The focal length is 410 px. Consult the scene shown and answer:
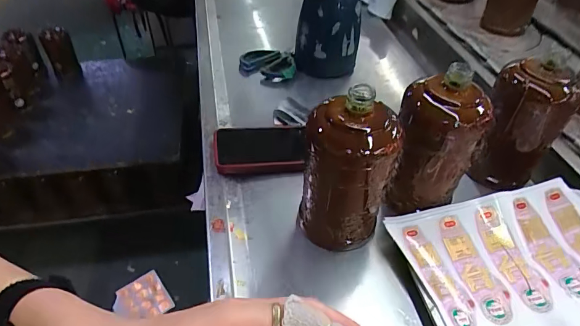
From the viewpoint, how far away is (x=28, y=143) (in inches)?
49.05

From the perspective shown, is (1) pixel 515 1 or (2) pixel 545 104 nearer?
(2) pixel 545 104

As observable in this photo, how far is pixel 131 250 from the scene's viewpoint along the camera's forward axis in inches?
46.05

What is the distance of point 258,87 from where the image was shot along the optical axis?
725 millimetres

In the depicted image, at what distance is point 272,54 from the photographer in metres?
0.748

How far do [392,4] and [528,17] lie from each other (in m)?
0.308

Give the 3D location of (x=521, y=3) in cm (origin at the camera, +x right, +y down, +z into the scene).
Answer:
(49.6, -34.2, 86.9)

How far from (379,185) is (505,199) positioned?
187mm

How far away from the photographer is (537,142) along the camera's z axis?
1.656 feet

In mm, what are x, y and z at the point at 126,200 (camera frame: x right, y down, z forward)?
(-465, 108, 1151)

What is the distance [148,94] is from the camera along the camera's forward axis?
125.3cm

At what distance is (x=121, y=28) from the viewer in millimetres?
1731

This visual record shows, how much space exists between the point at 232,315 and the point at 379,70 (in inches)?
23.75

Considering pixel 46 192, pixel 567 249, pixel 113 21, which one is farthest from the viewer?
pixel 113 21

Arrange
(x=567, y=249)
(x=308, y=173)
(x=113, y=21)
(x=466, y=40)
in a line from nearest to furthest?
(x=308, y=173) < (x=567, y=249) < (x=466, y=40) < (x=113, y=21)

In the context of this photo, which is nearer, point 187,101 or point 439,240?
point 439,240

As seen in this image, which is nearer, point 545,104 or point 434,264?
point 434,264

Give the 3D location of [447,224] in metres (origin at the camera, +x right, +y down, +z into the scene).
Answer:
(0.178, 0.070, 0.461)

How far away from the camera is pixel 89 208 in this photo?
1.161m

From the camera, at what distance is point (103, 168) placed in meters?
1.113

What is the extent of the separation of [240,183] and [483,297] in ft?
0.983

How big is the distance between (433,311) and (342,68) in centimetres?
46.2

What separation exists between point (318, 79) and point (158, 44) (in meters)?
1.244
